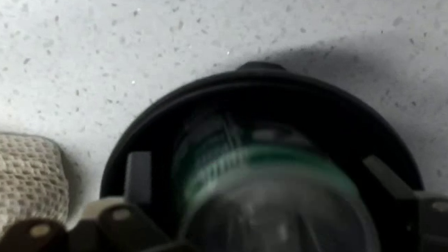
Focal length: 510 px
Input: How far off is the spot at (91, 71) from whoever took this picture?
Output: 9.2 in or so.
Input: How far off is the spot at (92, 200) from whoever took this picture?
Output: 10.5 in or so.
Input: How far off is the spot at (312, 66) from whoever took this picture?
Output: 9.2 in or so.
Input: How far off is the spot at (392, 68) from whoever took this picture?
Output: 9.2 in or so.
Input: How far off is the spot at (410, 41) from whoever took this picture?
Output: 9.0 in or so.
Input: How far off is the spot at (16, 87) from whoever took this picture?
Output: 9.4 in or so.
